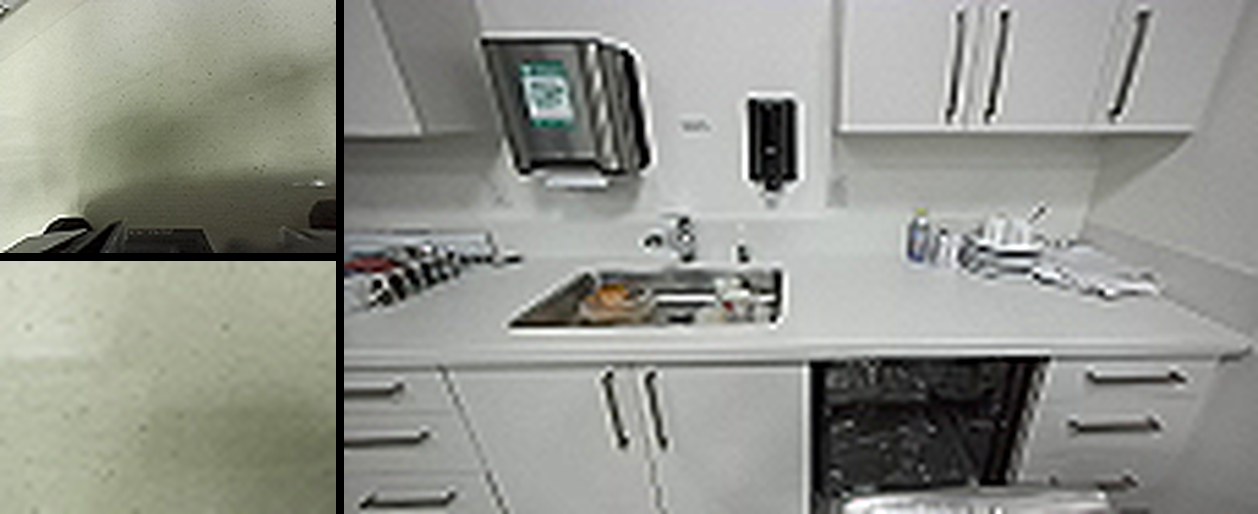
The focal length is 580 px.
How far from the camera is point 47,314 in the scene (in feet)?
2.20

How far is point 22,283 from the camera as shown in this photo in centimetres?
67.9

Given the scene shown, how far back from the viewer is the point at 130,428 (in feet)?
2.08

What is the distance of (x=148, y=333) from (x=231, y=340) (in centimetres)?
10.1

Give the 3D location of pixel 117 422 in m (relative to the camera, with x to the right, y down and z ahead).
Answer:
(-0.052, 0.038, 0.633)

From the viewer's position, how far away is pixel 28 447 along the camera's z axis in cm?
60.1

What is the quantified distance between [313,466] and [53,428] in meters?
0.29

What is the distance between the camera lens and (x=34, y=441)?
0.60 meters

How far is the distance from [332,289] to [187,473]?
35.9 centimetres

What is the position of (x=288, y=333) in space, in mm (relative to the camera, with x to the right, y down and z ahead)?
(156, -71, 746)

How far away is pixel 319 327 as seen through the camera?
2.516 feet

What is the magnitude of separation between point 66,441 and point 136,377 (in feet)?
0.35

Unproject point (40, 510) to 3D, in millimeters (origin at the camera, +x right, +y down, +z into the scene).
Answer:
(-118, 119, 576)

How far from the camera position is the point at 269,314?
751mm

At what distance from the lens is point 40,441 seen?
0.61m

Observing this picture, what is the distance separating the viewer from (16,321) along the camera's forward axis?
25.89 inches

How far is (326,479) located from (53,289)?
0.38 m
